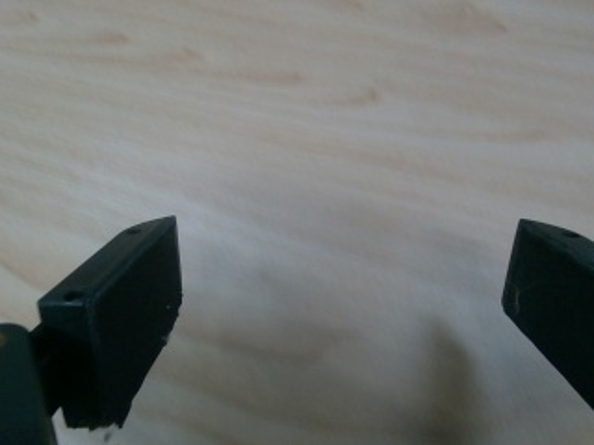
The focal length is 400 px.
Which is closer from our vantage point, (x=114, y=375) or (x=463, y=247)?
(x=114, y=375)

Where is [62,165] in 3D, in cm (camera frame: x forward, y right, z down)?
(14.7, -8.5, -2.1)

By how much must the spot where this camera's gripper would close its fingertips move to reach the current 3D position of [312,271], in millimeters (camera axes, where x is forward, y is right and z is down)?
(12, -5, 9)

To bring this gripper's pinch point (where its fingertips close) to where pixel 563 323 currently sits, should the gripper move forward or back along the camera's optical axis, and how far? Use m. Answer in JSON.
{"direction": "back", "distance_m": 0.036}

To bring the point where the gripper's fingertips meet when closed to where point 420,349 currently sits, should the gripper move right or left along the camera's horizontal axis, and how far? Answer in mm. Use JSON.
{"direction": "right", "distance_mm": 24}

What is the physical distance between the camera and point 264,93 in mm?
164

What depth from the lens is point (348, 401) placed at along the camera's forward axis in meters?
0.105

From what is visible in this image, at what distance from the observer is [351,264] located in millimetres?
125

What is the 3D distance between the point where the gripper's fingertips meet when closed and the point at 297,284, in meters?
0.018

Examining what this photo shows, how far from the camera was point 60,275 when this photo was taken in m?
0.125

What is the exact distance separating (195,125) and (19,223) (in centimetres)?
6.9

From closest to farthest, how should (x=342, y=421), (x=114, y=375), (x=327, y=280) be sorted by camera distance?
(x=114, y=375)
(x=342, y=421)
(x=327, y=280)

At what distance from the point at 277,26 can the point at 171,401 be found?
0.161 meters

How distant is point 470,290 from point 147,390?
9.6cm

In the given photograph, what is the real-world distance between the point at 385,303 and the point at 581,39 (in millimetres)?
159

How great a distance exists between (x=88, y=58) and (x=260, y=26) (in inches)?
3.06

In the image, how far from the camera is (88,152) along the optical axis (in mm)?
150

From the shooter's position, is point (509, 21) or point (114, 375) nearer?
point (114, 375)

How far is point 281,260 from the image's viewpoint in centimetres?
12.6

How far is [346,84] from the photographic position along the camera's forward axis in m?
0.166

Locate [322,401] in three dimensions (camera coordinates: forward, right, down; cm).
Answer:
(10.5, 0.7, 4.7)

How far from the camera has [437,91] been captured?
0.535ft

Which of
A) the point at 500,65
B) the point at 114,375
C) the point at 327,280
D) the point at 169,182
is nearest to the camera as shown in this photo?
the point at 114,375

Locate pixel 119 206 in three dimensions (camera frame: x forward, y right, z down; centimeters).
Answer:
(13.7, -6.0, -0.5)

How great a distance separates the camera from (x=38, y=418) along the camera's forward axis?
4.7 centimetres

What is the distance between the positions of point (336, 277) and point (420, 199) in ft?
0.135
